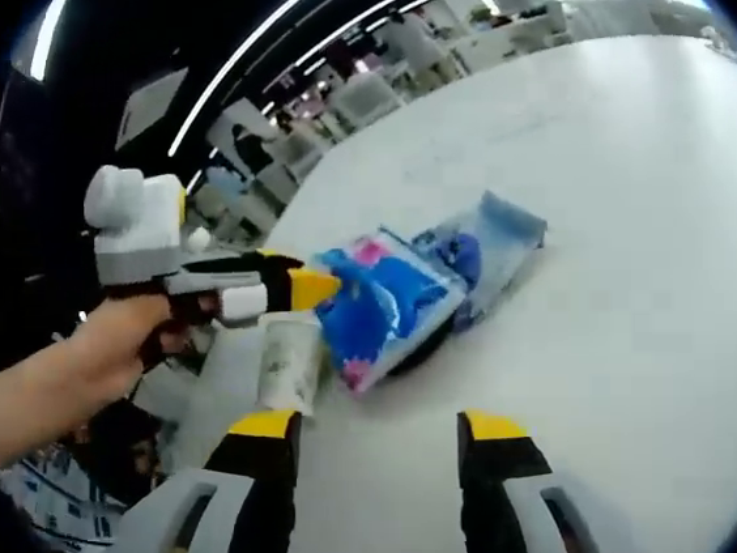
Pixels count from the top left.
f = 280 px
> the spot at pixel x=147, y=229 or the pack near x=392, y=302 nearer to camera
the spot at pixel x=147, y=229
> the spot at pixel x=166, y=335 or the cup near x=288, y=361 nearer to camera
the spot at pixel x=166, y=335
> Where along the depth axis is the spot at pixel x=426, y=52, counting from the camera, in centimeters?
approx. 190.2 cm
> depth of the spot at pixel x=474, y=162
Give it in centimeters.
approx. 34.3 cm
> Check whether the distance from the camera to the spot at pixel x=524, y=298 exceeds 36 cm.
no
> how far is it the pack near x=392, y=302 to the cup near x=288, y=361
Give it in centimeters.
approx. 10.8 cm
